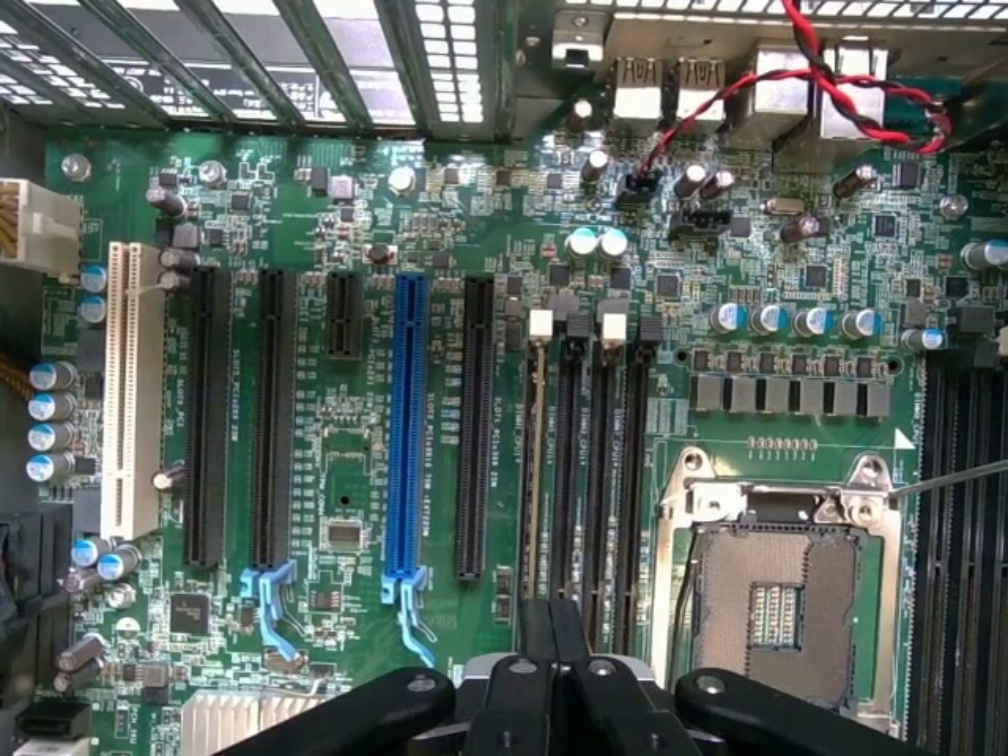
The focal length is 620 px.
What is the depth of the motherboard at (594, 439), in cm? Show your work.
True size ≈ 26.5 cm
Edge pixels: (73, 443), (920, 438)
Size in pixels = √((920 − 73)² + (443 − 438)²) = 847 px
Depth = focal length × true size / size in pixels = 620 × 26.5 / 847 = 19.4 cm
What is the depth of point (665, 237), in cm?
19.2
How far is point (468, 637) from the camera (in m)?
0.194
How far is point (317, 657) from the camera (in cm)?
19.4
